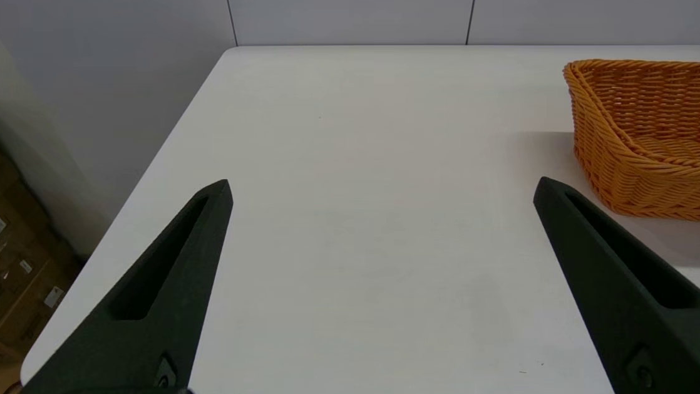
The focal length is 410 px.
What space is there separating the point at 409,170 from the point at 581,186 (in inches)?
7.19

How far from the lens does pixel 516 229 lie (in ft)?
1.235

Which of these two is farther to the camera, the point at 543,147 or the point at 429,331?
the point at 543,147

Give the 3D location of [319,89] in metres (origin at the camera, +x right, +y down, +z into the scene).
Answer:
(-0.043, -0.152, 0.579)

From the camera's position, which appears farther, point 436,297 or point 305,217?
point 305,217

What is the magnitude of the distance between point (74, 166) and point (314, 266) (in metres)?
0.786

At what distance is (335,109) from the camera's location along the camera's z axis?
53.7 centimetres

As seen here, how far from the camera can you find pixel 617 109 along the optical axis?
1.482ft

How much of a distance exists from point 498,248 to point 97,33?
28.36 inches

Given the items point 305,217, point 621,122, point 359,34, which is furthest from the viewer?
point 359,34

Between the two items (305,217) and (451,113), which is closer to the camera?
(305,217)

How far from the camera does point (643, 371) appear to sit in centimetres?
7.5

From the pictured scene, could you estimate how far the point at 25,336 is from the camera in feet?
3.087

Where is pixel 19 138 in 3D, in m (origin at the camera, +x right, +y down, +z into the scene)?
(-0.674, -0.120, 0.838)

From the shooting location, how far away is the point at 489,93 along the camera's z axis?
573 mm

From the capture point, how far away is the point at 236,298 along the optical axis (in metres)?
0.323

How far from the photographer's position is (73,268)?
1.087 metres

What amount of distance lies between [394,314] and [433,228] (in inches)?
4.00

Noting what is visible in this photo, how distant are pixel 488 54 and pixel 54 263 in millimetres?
1106

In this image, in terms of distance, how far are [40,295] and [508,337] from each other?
1.112m

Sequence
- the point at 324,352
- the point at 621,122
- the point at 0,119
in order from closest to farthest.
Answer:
1. the point at 324,352
2. the point at 621,122
3. the point at 0,119

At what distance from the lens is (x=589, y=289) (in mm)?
95

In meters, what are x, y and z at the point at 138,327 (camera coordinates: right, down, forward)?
(-0.036, 0.022, 0.069)
